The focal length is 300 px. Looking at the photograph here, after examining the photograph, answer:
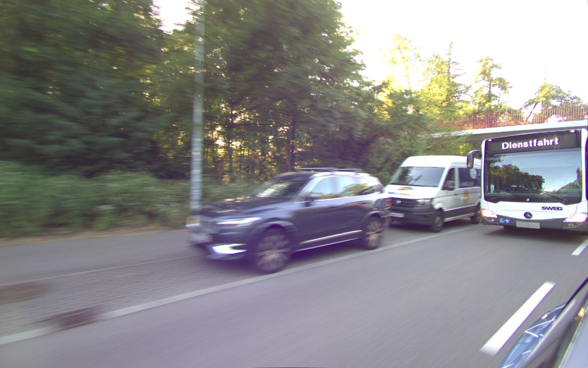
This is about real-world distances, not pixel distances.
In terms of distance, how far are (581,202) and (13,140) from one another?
14311 mm

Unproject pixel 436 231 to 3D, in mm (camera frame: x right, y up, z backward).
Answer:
(4637, -1559, -9605)

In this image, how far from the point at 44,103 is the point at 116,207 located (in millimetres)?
3069

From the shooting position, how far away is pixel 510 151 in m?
9.14

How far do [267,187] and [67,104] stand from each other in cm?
680

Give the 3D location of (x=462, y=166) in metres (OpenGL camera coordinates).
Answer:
(6.29, 0.49, -11.08)

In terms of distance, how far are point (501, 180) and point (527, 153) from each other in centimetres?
206

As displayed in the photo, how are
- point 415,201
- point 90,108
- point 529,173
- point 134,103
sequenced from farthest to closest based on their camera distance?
point 529,173, point 134,103, point 415,201, point 90,108

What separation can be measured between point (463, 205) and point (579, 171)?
10.6 feet

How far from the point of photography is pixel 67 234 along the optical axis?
6989 millimetres

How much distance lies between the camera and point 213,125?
44.6 feet

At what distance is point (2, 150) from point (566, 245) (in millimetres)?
14825

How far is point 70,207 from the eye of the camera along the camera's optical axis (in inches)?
276

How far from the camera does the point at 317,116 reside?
33.5 ft

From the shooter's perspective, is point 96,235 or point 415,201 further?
point 415,201

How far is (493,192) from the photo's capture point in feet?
30.7

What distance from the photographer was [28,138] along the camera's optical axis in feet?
25.9

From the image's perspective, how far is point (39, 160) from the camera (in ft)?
28.4

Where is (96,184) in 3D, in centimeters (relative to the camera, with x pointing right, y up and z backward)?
(-499, -9, -782)

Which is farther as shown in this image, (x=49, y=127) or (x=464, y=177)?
(x=464, y=177)

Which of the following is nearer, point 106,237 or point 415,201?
point 106,237

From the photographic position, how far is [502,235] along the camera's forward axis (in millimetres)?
8844

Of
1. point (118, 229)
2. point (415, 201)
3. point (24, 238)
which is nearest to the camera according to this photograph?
point (24, 238)
